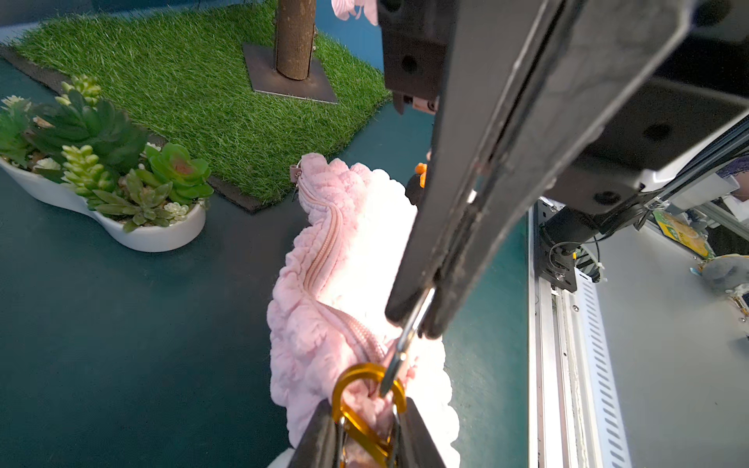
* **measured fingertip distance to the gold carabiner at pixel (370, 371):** 11 millimeters.
